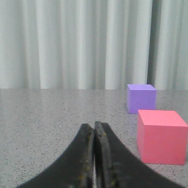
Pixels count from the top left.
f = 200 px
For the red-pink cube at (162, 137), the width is 8 centimetres.
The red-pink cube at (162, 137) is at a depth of 29 centimetres.
